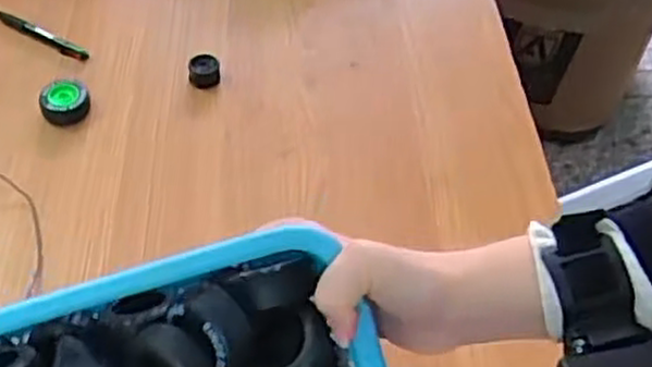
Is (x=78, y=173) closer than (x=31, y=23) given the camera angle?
Yes

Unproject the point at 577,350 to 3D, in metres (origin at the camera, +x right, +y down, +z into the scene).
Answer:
(0.126, 0.083, 0.433)

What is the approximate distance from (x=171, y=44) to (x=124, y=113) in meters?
0.117

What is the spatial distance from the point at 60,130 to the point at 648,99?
1.433 meters

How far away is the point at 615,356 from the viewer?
42.6 cm

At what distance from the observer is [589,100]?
164.2cm

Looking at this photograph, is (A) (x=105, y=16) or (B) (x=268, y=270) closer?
(B) (x=268, y=270)

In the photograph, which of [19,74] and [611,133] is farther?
[611,133]

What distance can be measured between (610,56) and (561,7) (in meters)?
0.174

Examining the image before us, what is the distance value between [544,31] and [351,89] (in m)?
0.754

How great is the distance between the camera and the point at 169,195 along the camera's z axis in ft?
2.648

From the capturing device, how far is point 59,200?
779 millimetres

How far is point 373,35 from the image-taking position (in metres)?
0.899

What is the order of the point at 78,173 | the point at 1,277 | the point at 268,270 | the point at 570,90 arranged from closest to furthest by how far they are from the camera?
1. the point at 268,270
2. the point at 1,277
3. the point at 78,173
4. the point at 570,90

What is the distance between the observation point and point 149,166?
80.3 centimetres

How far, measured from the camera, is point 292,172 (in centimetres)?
81.8

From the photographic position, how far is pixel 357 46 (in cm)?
88.6

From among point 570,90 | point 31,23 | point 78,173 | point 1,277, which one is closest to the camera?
point 1,277

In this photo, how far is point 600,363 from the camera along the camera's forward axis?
0.425m

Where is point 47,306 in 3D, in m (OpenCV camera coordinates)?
(-0.151, 0.066, 0.428)

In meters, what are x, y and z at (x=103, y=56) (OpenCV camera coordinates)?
(-0.255, -0.145, 0.882)

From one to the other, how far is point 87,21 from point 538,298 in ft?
2.245
